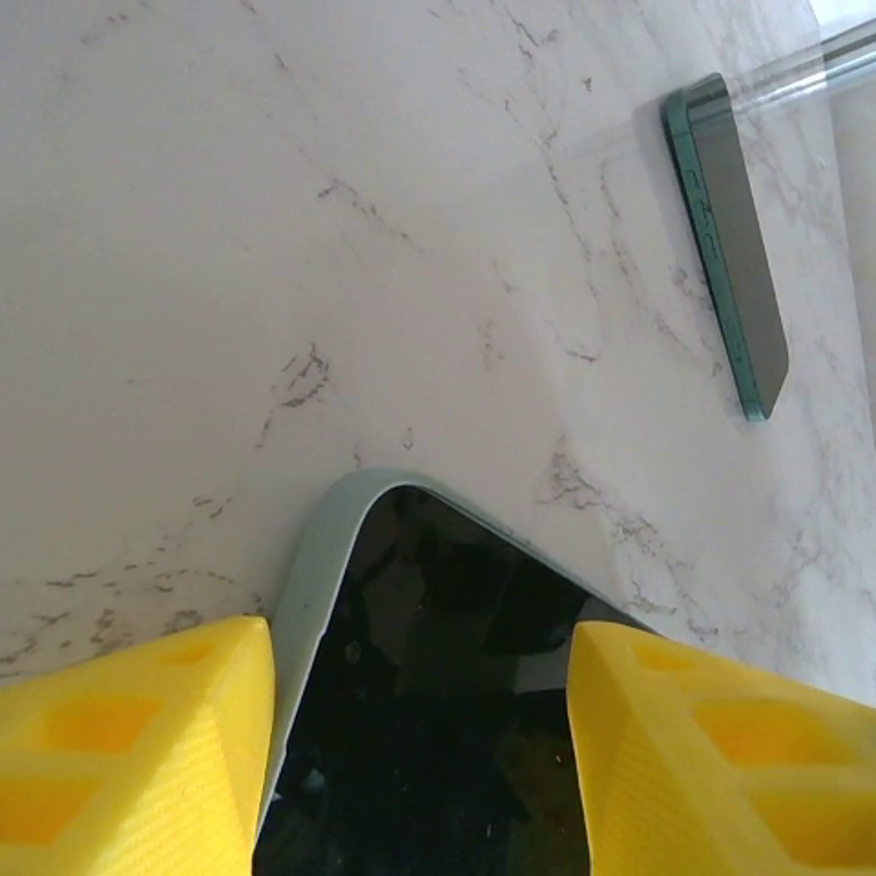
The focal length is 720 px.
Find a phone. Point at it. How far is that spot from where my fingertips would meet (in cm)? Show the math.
Where the fingertips would meet: pixel (422, 657), depth ≈ 9.5 cm
Phone: pixel (696, 114), depth ≈ 28.1 cm
Ahead = object depth − fingertip depth = 28.1 − 9.5 = 18.6 cm
Right of the fingertips ≈ 11.0 cm
Down from the fingertips ≈ -15.7 cm
Total distance = √(ahead² + right² + down²) = √(18.6² + 11.0² + (-15.7)²) = 26.7 cm
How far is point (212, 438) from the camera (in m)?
0.106
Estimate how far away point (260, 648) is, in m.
0.086
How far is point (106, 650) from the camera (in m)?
0.090
